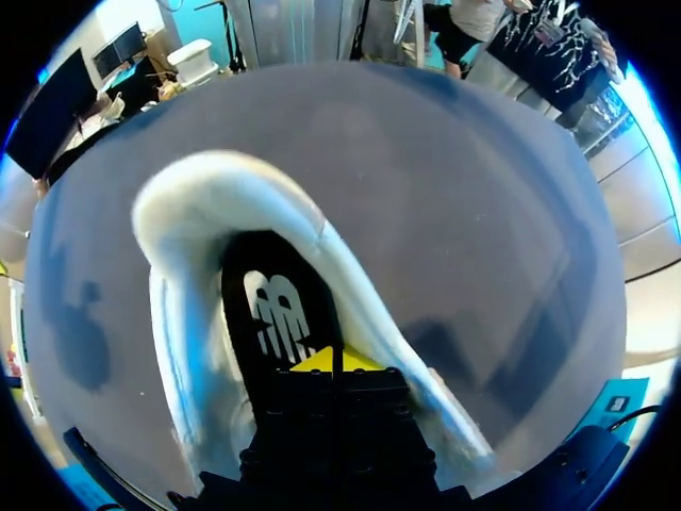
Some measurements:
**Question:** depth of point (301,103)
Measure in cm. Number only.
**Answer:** 20.2

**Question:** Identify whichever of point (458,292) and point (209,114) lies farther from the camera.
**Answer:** point (209,114)

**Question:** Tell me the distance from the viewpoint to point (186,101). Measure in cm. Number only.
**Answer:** 20.3

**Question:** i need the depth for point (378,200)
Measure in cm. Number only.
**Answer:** 17.5

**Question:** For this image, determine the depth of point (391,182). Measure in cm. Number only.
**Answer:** 18.1

